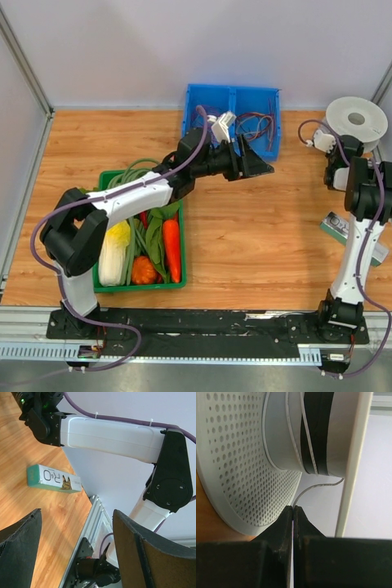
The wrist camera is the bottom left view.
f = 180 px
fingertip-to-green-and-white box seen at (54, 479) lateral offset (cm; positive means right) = -6.2
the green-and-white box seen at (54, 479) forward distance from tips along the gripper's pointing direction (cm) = 22.4
